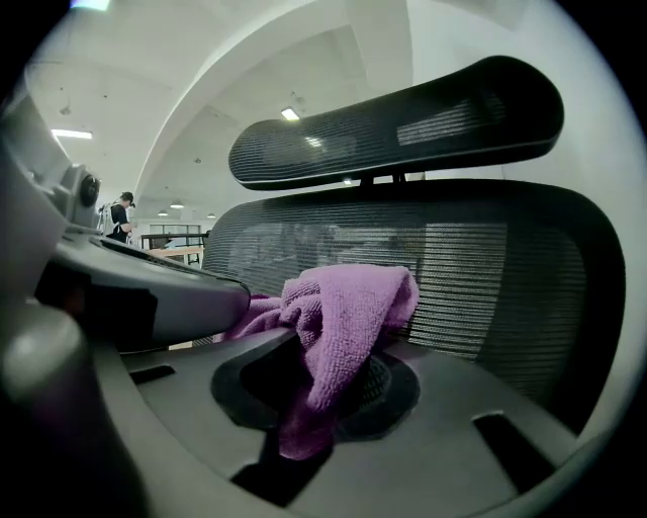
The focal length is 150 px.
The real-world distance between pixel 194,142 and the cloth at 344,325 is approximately 4.477m.
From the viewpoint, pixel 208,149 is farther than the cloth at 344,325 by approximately 2.700m.
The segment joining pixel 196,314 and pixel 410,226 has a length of 0.175m.
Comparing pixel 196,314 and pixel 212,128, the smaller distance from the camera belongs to pixel 196,314.
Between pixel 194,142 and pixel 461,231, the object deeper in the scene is pixel 194,142.
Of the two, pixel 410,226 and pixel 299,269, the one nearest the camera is pixel 410,226.
